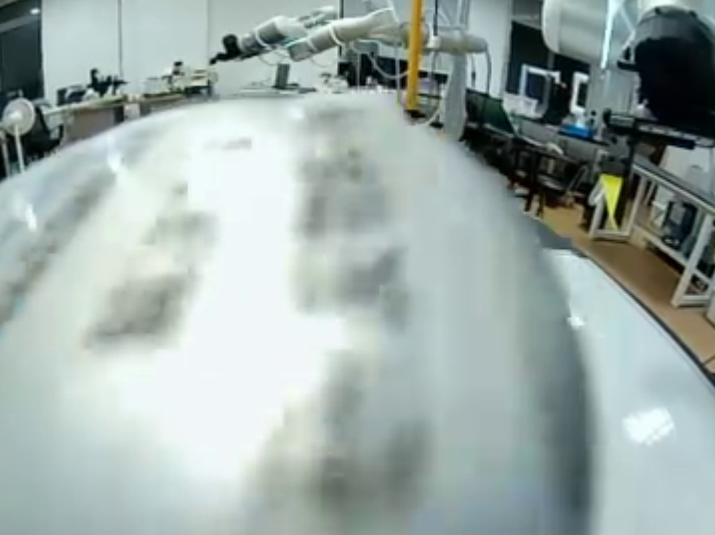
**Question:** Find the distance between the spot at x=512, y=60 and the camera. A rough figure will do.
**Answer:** That's 513 cm.

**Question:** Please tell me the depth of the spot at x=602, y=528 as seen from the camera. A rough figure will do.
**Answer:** Depth: 19 cm.

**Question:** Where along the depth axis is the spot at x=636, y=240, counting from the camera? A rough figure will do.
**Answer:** It's 341 cm away.

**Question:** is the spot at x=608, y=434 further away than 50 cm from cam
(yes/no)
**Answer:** no

